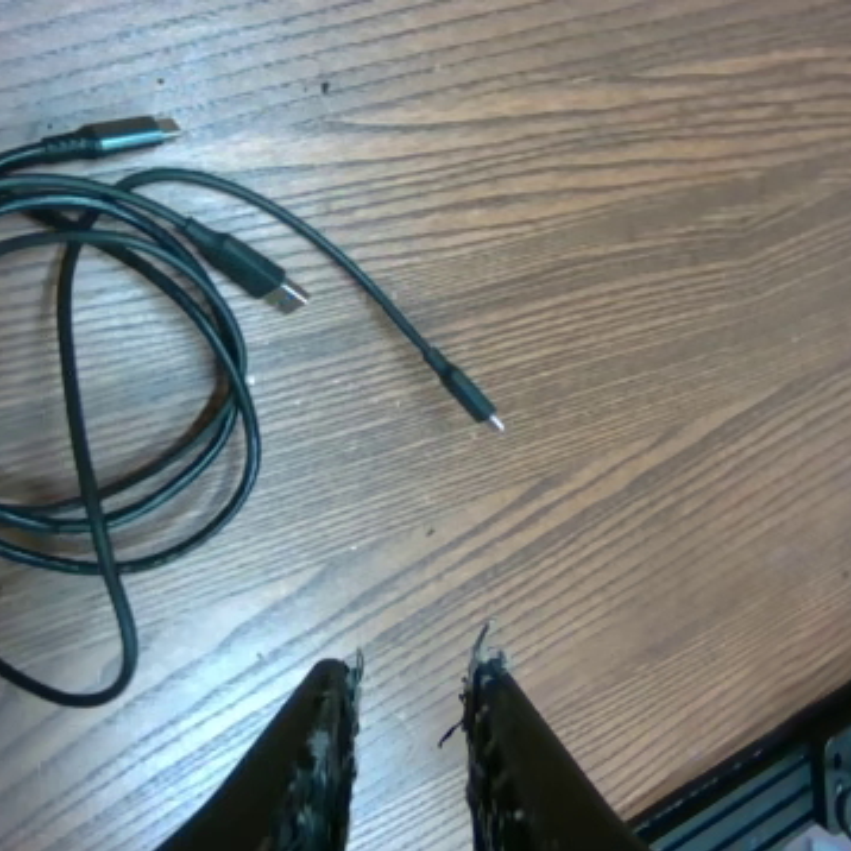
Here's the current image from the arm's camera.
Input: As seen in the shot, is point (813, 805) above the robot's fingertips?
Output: No.
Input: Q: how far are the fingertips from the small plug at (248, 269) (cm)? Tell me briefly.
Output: The fingertips are 20.3 cm from the small plug at (248, 269).
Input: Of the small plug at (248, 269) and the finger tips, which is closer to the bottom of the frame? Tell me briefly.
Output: The finger tips are nearer the bottom of the frame than the small plug at (248, 269).
